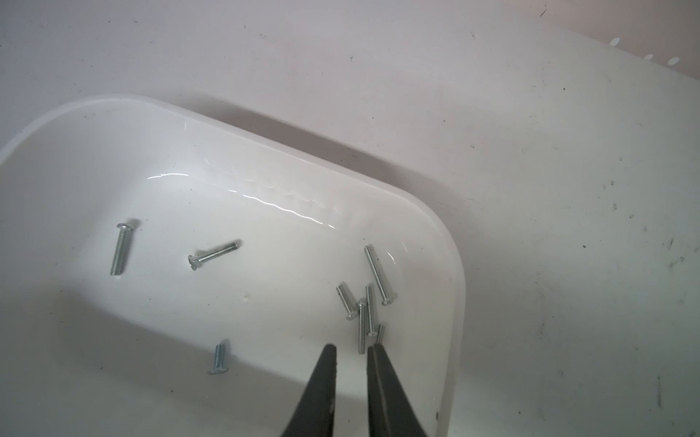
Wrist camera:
**How would the gripper need to translate, in its own coordinates, for its tips to touch the small silver-grey metal screw @ x=125, y=228 (cm)?**
16.2 centimeters left, 0.3 centimeters up, 8.9 centimeters forward

**Relative to my gripper, is the thin screw @ x=387, y=299 on the left or the right?**
right

**How far away along the pointing direction is the thin screw @ x=387, y=299 from the gripper fingertips (cm)?**
7.9 centimeters

